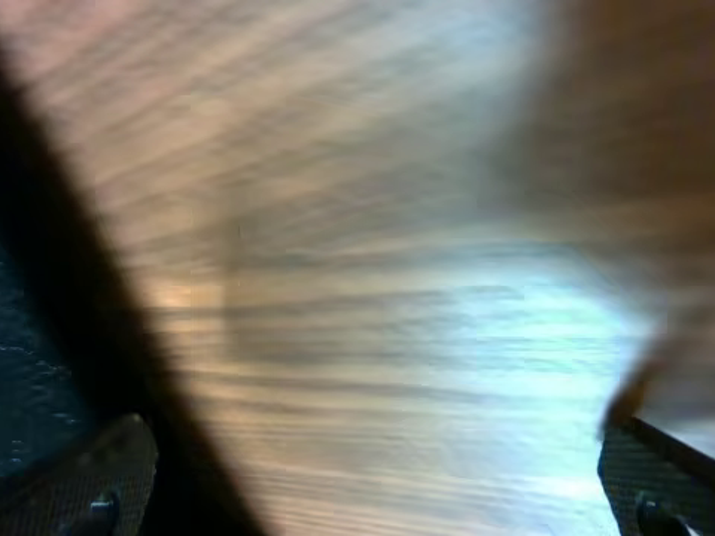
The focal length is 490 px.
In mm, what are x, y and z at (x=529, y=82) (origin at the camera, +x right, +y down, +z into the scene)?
(25, -27, 68)

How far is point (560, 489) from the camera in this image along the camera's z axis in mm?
109

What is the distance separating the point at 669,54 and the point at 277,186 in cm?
6.6

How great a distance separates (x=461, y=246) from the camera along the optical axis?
0.282 ft

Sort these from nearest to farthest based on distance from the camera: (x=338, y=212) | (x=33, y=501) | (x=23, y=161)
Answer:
(x=33, y=501) → (x=338, y=212) → (x=23, y=161)

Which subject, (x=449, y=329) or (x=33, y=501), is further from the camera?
(x=449, y=329)

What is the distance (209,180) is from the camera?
0.10 metres

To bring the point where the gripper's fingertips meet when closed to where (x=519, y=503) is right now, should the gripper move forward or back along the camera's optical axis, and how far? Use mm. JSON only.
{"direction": "forward", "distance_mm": 22}

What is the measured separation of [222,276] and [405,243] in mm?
46

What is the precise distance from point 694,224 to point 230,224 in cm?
8.4

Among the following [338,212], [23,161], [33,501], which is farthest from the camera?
[23,161]

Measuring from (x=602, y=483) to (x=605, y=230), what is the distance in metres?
0.05

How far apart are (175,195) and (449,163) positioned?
2.34 inches

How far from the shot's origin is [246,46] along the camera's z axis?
0.08 m

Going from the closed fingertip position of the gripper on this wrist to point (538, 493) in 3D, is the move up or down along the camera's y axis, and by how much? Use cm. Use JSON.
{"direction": "down", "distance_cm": 1.9}

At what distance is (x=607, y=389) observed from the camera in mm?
90

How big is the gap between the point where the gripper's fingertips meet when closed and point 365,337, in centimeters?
2.2

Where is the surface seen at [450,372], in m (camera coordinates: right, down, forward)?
(0.020, 0.022, 0.102)

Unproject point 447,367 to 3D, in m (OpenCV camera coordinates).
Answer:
(0.019, 0.021, 0.102)

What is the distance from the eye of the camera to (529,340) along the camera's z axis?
9.1 centimetres

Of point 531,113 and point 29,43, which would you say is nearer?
point 531,113

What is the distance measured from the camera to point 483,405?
0.341 ft

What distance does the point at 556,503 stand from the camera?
112mm

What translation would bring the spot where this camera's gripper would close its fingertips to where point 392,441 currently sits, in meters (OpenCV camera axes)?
(0.005, 0.009, 0.026)

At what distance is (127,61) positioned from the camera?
0.09 m

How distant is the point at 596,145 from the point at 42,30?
0.10 metres

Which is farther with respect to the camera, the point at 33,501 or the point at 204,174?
the point at 204,174
